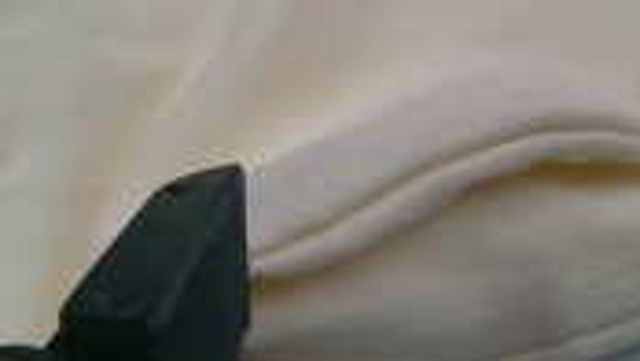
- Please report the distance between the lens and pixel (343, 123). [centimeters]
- 16.0 centimeters or so.
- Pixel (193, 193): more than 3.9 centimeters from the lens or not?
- Yes
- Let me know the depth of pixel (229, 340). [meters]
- Roughly 0.089 meters.
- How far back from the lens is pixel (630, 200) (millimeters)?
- Estimated at 141 millimeters.
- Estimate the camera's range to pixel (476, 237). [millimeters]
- Maybe 143 millimeters.
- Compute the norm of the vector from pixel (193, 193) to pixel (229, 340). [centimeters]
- Straight line: 1.7 centimeters.
